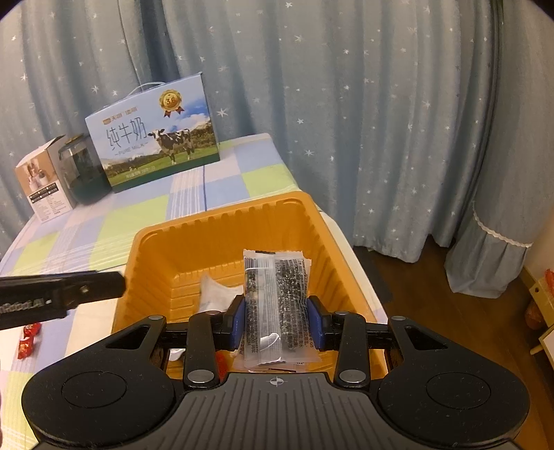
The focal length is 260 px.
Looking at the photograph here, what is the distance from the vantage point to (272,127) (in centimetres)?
72.9

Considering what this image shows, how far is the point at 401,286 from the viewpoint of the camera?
113.9cm

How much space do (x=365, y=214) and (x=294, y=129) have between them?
0.56m

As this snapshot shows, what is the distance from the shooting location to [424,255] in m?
1.25

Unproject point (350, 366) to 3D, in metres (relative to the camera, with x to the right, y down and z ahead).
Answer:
(0.020, 0.034, 0.061)

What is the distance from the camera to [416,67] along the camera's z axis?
0.66m

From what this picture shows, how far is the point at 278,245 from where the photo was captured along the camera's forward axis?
1.059ft

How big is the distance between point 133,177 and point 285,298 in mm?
540

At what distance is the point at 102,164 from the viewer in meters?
0.48

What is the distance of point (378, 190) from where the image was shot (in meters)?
1.05

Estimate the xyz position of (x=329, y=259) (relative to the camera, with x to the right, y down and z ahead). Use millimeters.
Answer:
(47, 18, 226)

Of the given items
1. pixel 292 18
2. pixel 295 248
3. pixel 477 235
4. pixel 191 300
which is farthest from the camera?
pixel 477 235

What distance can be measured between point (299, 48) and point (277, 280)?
0.71 m

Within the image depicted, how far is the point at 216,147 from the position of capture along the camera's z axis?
543mm

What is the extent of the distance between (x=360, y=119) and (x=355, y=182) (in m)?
0.27

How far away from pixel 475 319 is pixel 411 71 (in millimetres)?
1106

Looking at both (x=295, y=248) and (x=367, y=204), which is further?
(x=367, y=204)

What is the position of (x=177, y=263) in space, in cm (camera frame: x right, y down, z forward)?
(-12.5, 3.0, 31.1)

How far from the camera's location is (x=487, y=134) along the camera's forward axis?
2.559ft

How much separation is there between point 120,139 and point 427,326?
1.28 m

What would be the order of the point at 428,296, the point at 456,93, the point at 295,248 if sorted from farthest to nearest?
1. the point at 428,296
2. the point at 456,93
3. the point at 295,248

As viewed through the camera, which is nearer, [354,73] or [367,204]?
[354,73]

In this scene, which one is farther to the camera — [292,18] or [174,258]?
[292,18]
